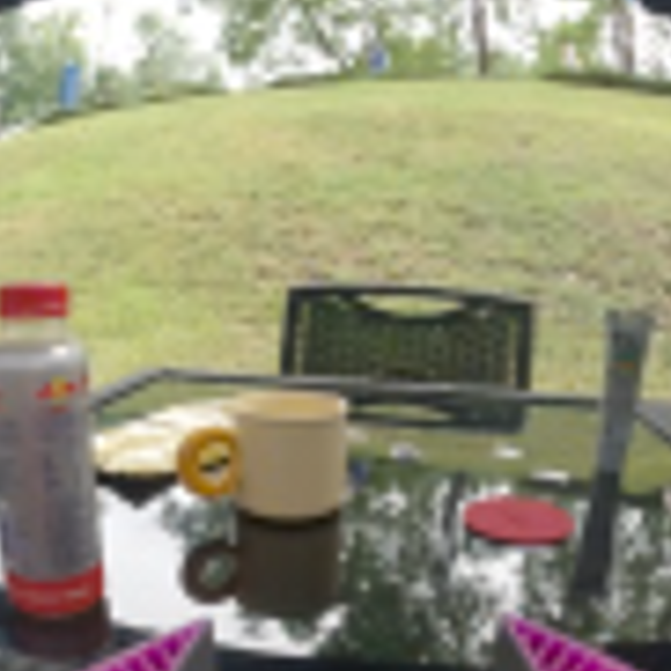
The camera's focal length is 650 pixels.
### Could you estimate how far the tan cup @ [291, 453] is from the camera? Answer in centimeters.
44.8 cm.

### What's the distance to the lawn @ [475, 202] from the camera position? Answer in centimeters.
403.0 cm.

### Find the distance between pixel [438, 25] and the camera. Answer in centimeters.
476.6 cm.

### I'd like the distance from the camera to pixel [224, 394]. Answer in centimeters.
87.1 cm.

